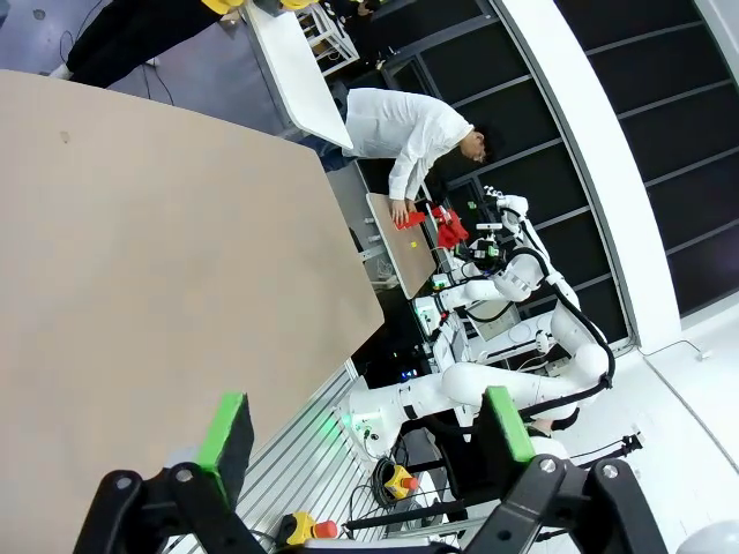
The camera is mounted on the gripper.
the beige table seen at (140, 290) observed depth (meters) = 0.478
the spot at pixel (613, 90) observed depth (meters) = 3.131
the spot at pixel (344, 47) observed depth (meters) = 2.703
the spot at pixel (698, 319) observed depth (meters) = 3.212
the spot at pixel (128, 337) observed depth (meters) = 0.437
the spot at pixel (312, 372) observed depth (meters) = 0.795
